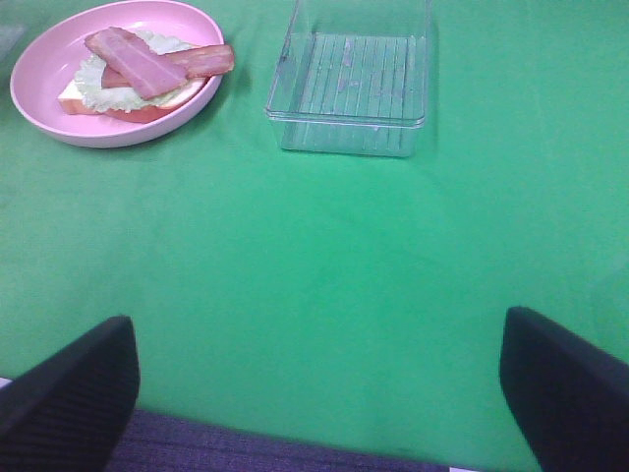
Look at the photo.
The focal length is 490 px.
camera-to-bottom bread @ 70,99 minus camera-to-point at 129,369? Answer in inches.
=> approximately 13.2 inches
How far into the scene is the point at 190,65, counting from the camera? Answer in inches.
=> approximately 17.3 inches
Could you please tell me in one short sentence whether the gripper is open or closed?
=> The gripper is open, with its two dark fingers spread apart.
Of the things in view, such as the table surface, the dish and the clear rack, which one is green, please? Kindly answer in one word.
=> Table
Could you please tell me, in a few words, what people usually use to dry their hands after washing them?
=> A clean towel
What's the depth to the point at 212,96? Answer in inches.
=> approximately 18.8 inches
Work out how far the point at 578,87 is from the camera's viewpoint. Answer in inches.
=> approximately 17.7 inches
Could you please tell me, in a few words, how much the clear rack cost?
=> Sorry, the photo can't show that.
